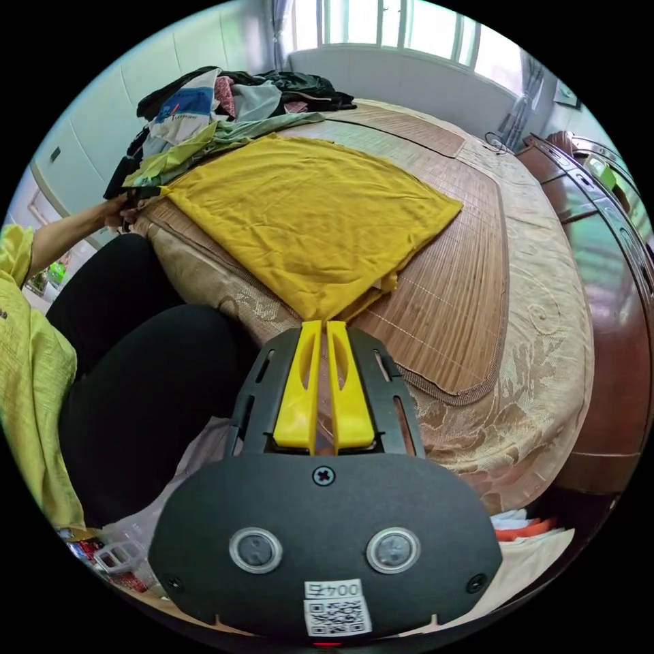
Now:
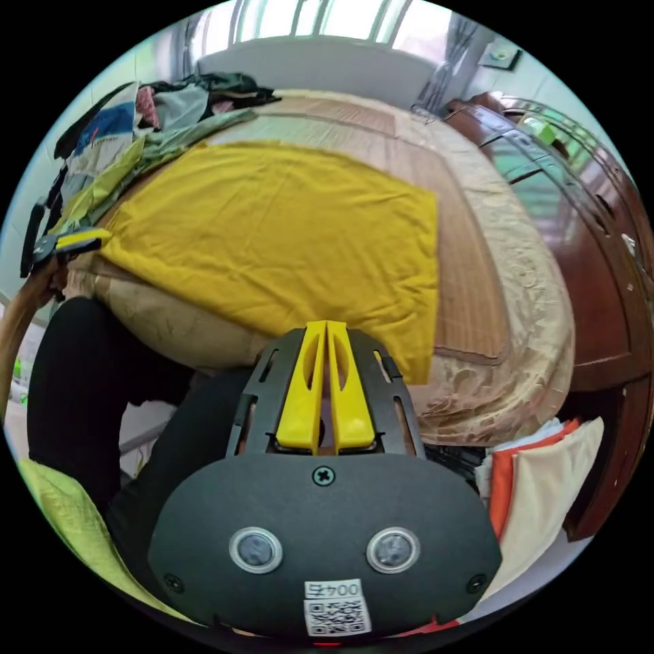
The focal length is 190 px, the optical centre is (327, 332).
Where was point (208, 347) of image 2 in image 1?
[213, 272]
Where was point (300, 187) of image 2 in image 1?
[327, 178]
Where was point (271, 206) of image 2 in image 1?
[296, 188]
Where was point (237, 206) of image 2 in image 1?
[273, 184]
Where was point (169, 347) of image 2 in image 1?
[193, 270]
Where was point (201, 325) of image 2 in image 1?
[214, 256]
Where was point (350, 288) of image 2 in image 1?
[318, 253]
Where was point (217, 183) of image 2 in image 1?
[269, 165]
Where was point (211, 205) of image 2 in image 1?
[257, 180]
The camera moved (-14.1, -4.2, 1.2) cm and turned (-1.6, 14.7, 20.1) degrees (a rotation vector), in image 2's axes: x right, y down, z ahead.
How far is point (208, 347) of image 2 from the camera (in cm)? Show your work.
Match in image 1: (213, 272)
Lens distortion: too large to triangulate
Estimated depth ≈ 21.1 cm
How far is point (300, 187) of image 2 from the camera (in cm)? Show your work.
Match in image 1: (327, 178)
Lens distortion: too large to triangulate
Estimated depth ≈ 27.6 cm
